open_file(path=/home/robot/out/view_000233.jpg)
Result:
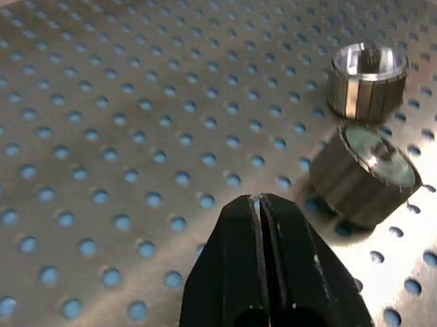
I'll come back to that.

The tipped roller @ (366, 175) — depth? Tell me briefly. Roughly 5.1 in.
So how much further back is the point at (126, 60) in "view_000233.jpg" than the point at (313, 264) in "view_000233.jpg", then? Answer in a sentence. That's about 5.2 in.
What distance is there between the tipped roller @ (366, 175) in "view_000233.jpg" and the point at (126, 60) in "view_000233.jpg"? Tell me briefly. Looks like 5.5 in.
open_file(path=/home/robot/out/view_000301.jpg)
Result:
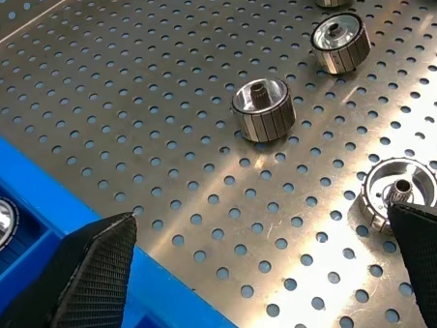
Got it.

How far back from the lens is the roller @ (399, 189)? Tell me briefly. 7.6 in, roughly.
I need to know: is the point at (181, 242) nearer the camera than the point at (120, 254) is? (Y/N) N
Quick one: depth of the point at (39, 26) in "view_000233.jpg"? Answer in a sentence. It's roughly 8.4 in from the lens.
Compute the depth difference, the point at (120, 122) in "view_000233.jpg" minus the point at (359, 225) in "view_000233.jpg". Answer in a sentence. The point at (120, 122) in "view_000233.jpg" sits 1.0 in further back.
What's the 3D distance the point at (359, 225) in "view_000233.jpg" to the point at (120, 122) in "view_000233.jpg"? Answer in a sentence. The distance is about 4.5 in.
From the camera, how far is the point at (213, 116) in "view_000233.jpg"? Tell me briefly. Depth: 7.0 in.
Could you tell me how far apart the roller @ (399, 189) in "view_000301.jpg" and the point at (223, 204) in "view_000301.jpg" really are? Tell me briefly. About 3.7 in.
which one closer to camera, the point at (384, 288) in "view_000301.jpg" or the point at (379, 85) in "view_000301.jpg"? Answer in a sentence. Pretty sure it's the point at (384, 288) in "view_000301.jpg".
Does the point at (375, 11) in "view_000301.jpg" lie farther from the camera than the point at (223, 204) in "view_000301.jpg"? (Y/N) Y
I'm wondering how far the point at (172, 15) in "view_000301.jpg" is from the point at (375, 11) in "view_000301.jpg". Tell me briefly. 6.5 in or so.
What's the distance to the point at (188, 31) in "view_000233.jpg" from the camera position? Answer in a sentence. That's 8.7 in.
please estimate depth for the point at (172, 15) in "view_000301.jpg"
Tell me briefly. About 12.7 in.
